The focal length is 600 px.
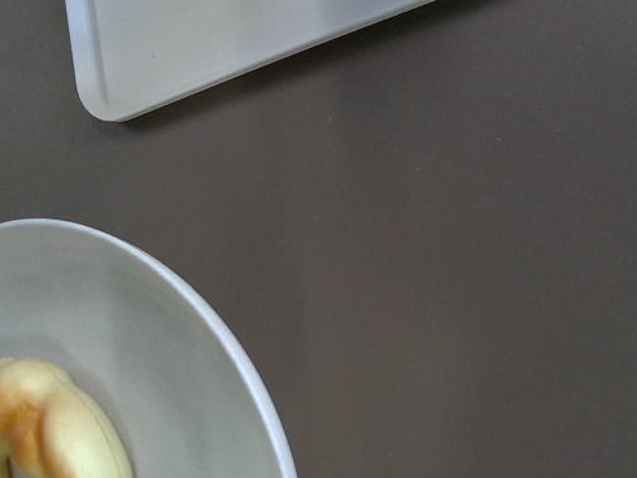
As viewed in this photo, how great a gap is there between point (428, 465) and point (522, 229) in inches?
5.02

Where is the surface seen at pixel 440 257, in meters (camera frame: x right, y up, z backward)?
(0.062, -0.010, -0.309)

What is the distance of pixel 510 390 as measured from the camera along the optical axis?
0.29 m

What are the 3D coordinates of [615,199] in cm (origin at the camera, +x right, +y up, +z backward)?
(13.5, 1.8, -28.0)

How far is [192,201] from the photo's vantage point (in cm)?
37.1

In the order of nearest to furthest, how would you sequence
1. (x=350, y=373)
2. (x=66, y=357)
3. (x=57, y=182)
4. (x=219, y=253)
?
(x=66, y=357) < (x=350, y=373) < (x=219, y=253) < (x=57, y=182)

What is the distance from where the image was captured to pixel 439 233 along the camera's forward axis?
31.0 centimetres

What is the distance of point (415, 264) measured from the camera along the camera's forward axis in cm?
31.4

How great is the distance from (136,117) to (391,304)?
20.9 centimetres

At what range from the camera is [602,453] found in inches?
10.78

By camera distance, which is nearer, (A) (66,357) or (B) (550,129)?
(A) (66,357)

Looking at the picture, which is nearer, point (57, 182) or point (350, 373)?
point (350, 373)

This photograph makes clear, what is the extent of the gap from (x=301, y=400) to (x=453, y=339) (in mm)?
92

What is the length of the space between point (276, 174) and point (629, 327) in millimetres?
197

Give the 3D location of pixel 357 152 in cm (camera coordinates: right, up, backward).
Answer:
(2.1, 4.7, -33.0)

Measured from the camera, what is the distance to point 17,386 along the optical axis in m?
0.20

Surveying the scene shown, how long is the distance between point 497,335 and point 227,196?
0.568 ft

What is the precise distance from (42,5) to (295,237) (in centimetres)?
26.8

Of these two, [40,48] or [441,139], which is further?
[40,48]

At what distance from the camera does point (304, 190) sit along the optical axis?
1.121ft

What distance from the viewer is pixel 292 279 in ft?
1.12

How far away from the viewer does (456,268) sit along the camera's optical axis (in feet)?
1.00

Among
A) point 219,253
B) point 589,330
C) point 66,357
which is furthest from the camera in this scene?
point 219,253
